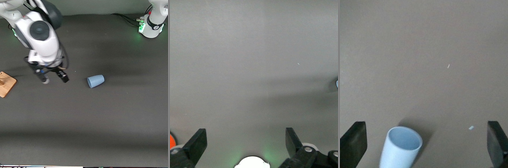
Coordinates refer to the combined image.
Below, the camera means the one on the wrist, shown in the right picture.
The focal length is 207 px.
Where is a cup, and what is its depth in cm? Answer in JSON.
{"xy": [399, 153], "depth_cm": 42.5}
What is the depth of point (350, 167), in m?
0.12
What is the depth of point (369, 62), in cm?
47.2
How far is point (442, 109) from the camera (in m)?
0.49
